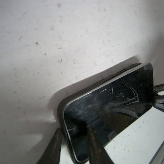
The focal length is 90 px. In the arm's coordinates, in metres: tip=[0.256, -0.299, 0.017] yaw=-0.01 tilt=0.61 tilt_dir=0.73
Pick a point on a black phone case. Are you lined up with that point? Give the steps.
Black phone case: pixel (60, 108)
Going straight down, the gripper lands at: (73, 133)
Gap right in the image: about -0.013 m
Gap up in the image: about 0.027 m
Image right, in the arm's axes = (cos(yaw), sin(yaw)) = (cos(-0.01), sin(-0.01)) = (1.000, -0.010)
Image up, in the arm's axes = (-sin(yaw), cos(yaw)) = (0.010, 1.000)
Move = gap right * image right + gap up * image up = -0.013 * (1.000, -0.010) + 0.027 * (0.010, 1.000) = (-0.013, 0.027) m
New position = tip + move = (0.256, -0.299) + (-0.013, 0.027) = (0.243, -0.272) m
Distance to move = sqrt((-0.013)^2 + 0.027^2) = 0.030 m
Lined up (within 0.02 m)? 0.030 >= 0.02, so no
